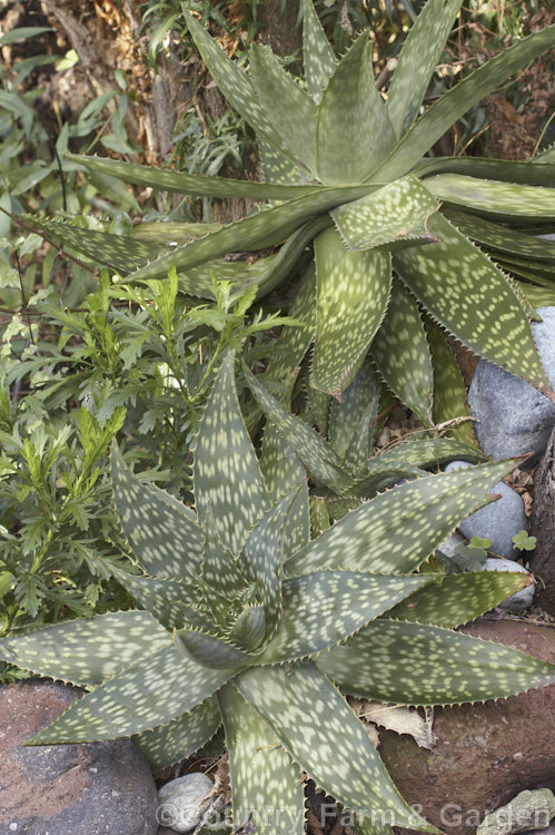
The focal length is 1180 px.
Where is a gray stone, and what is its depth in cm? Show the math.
Pixel: (498, 521)
Edges: (491, 550), (512, 488)
Size in pixels = sqrt((512 - 491)^2 + (550 - 488)^2) = 65 px
Real size ≈ 6.8 cm
Depth = focal length * real size / size in pixels = 1180 * 6.8 / 65 = 123.4 cm
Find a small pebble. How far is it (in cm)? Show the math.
Pixel: (518, 596)
Edges: (493, 557), (527, 608)
Size in pixels = sqrt((527 - 493)^2 + (608 - 557)^2) = 61 px
Real size ≈ 6.2 cm
Depth = focal length * real size / size in pixels = 1180 * 6.2 / 61 = 119.9 cm
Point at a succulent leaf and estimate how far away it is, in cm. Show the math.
Pixel: (190, 182)
Edges: (66, 155), (317, 190)
Size in pixels = sqrt((317 - 66)^2 + (190 - 155)^2) = 253 px
Real size ≈ 27.2 cm
Depth = focal length * real size / size in pixels = 1180 * 27.2 / 253 = 126.9 cm
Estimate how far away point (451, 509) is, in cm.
104.7
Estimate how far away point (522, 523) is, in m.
1.22
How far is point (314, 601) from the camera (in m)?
1.03
